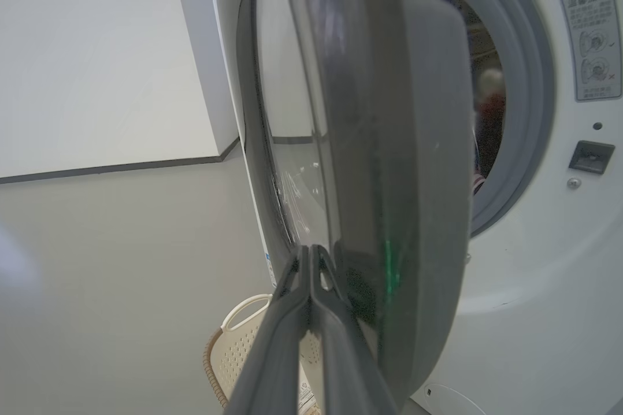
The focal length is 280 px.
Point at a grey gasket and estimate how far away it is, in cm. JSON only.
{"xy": [531, 115], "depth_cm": 19.4}
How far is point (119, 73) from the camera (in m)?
1.41
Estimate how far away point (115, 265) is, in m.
0.87
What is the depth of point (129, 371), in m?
0.56
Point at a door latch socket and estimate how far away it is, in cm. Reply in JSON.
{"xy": [591, 156], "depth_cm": 17.8}
